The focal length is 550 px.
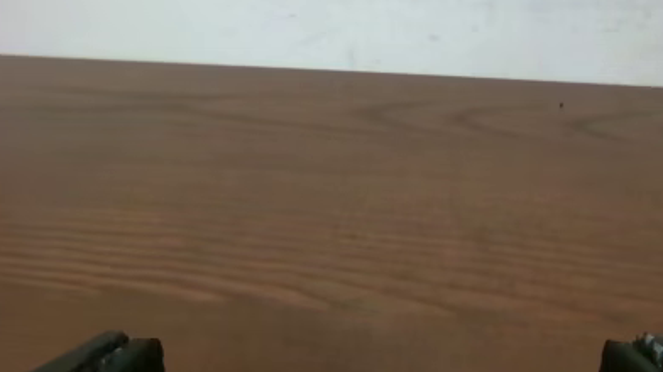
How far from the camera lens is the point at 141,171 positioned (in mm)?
453

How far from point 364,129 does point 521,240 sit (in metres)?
0.19

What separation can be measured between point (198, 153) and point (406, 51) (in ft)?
0.84

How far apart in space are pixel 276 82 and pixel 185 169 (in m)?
0.18

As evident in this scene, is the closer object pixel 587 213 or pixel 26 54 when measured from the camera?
pixel 587 213

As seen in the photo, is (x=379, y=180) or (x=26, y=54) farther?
(x=26, y=54)

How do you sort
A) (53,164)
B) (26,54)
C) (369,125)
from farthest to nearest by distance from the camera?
(26,54)
(369,125)
(53,164)

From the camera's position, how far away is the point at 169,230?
1.279ft

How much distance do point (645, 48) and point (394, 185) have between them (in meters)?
0.34

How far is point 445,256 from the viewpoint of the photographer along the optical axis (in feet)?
1.18

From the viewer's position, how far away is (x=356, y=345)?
0.30m

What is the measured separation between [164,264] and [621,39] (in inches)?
19.69

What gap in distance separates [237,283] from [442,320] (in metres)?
0.13

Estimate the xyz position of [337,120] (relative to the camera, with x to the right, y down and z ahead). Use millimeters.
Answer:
(7, -62, 522)

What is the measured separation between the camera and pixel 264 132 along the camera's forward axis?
1.654 feet

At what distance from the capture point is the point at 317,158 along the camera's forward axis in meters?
0.47

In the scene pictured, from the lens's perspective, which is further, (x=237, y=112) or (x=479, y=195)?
(x=237, y=112)

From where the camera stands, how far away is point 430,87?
58.2 cm

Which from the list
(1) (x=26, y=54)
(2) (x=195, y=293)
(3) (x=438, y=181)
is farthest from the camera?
(1) (x=26, y=54)

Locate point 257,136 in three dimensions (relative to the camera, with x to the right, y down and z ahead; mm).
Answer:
(-64, -45, 498)

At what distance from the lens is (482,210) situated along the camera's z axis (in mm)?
401

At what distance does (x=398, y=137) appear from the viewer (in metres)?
0.49

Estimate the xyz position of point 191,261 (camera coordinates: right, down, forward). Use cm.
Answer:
(-8.8, 4.8, 36.3)
